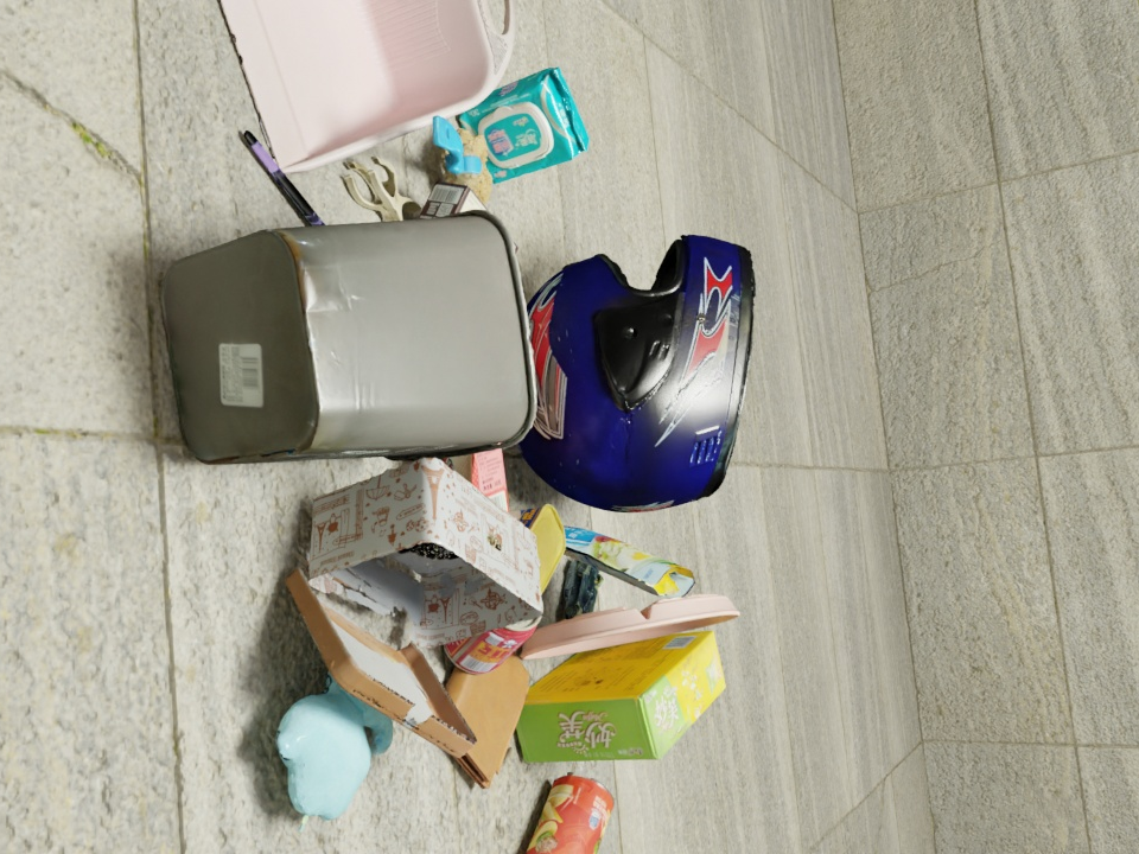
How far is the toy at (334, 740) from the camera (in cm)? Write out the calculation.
Opposite edges: (379, 712), (304, 819)
True size ≈ 10.4 cm
Size in the image = √((379 - 304)² + (819 - 712)²) = 131 px
Focal length ≈ 1090 px
Distance = focal length · true size / size in the image = 1090 · 10.4 / 131 = 86.5 cm
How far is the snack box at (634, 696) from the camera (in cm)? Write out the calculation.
Opposite edges: (517, 726), (725, 685)
True size ≈ 22.8 cm
Size in the image = √((725 - 517)² + (726 - 685)²) = 212 px
Distance = focal length · true size / size in the image = 1090 · 22.8 / 212 = 117.2 cm
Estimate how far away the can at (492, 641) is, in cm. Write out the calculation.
Opposite edges: (443, 649), (540, 618)
True size ≈ 9.5 cm
Size in the image = √((540 - 443)² + (649 - 618)²) = 102 px
Distance = focal length · true size / size in the image = 1090 · 9.5 / 102 = 101.5 cm
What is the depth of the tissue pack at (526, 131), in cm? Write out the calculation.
Opposite edges: (459, 120), (564, 76)
True size ≈ 12.3 cm
Size in the image = √((564 - 459)² + (120 - 76)²) = 114 px
Distance = focal length · true size / size in the image = 1090 · 12.3 / 114 = 117.6 cm
